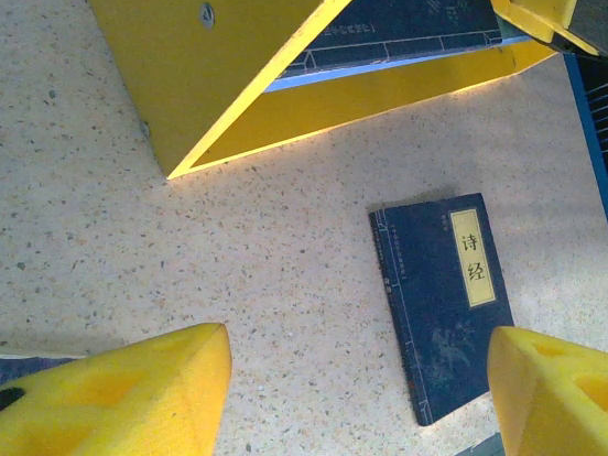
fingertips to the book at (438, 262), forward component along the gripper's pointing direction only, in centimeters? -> 26.1 cm
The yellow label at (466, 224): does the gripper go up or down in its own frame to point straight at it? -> down
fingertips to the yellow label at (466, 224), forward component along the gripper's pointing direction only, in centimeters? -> 29.7 cm
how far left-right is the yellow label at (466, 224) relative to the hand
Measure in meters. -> right by 0.106 m
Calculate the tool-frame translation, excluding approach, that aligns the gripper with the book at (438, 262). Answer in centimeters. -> right by 7.5 cm, then down by 16.9 cm
